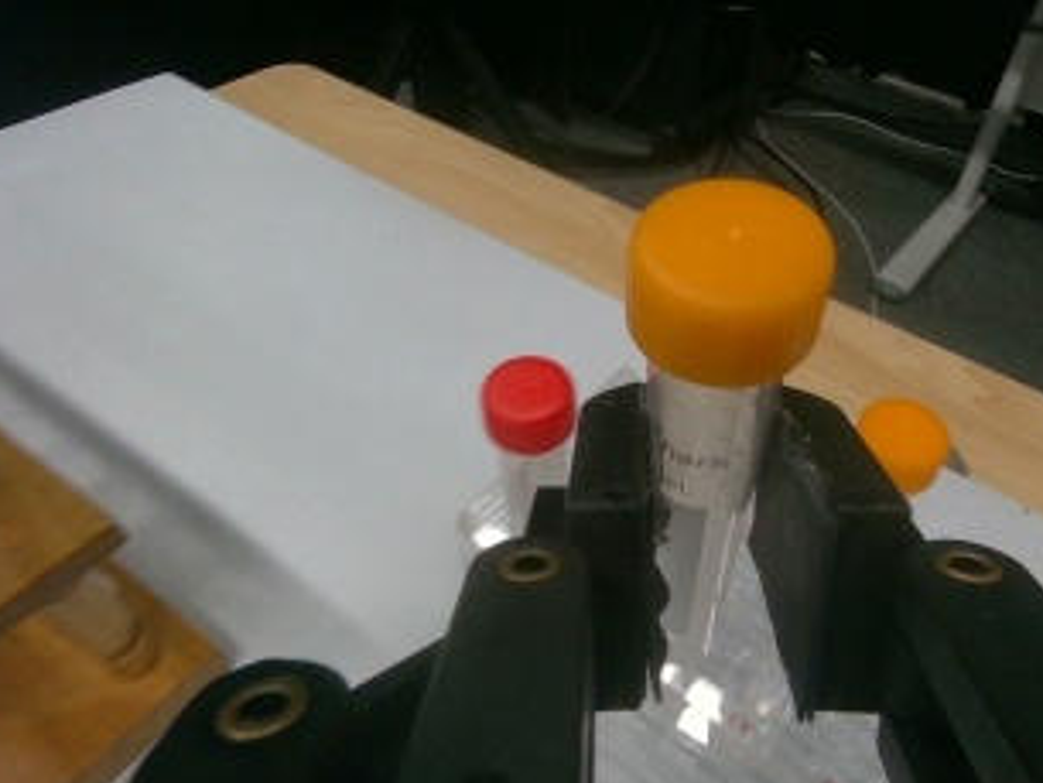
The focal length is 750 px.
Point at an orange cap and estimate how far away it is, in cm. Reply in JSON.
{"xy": [730, 271], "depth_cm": 5.9}
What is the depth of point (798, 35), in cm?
178.9
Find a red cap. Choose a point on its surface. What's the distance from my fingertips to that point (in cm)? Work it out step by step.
Where the fingertips would meet: at (690, 452), depth ≈ 11.2 cm
Red cap: at (528, 408), depth ≈ 15.8 cm
Forward = object depth − fingertip depth = 15.8 − 11.2 = 4.6 cm
Right of the fingertips ≈ -3.1 cm
Down from the fingertips ≈ -0.7 cm
Distance = √(forward² + right² + down²) = √(4.6² + (-3.1)² + (-0.7)²) = 5.6 cm
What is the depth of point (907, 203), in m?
1.623
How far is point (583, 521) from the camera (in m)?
0.074
